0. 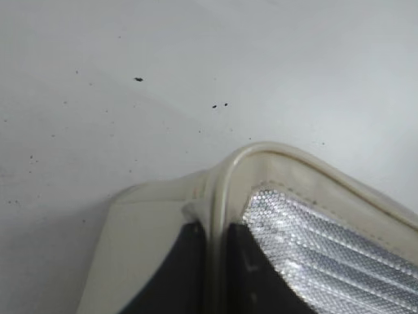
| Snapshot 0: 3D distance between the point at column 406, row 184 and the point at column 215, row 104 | 0.183m |
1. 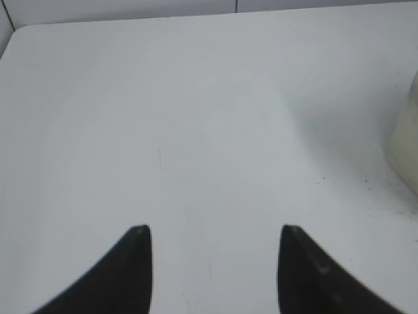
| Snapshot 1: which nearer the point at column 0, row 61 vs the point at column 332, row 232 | the point at column 332, row 232 |
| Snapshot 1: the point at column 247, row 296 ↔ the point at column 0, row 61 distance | 0.520m |
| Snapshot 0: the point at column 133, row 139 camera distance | 0.249m |
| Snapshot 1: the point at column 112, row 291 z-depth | 0.082m |
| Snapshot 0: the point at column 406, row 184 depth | 0.340m |
